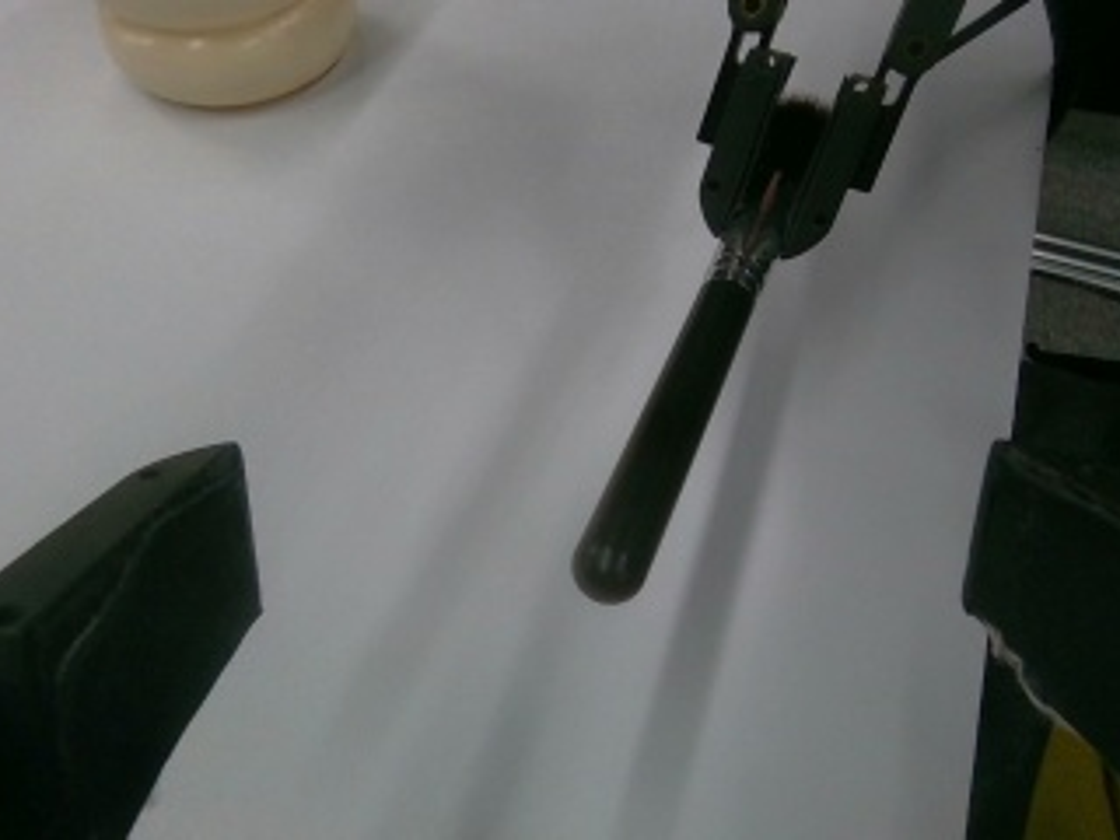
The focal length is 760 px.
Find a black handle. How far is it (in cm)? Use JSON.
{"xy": [638, 502], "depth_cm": 12.3}
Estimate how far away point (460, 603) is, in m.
0.197
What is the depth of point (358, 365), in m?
0.238
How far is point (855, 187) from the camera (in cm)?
17.3
